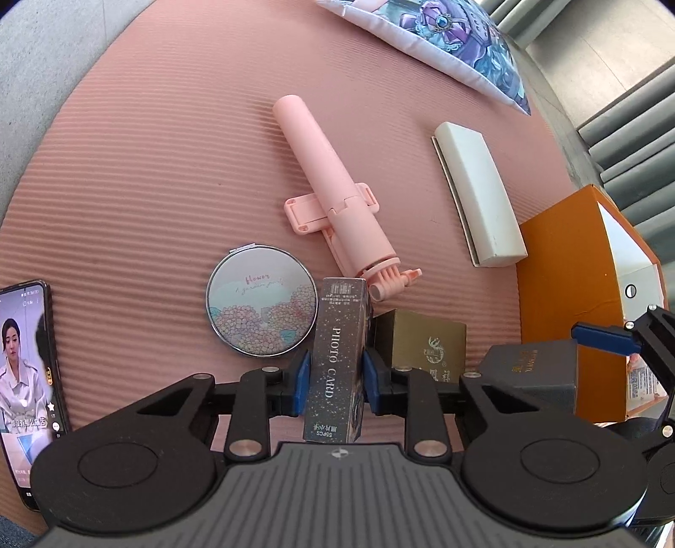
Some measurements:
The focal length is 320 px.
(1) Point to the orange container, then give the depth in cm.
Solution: (x=557, y=295), 25 centimetres
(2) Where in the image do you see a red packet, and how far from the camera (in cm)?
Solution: Not in view.
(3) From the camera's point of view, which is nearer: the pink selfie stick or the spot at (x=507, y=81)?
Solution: pink selfie stick
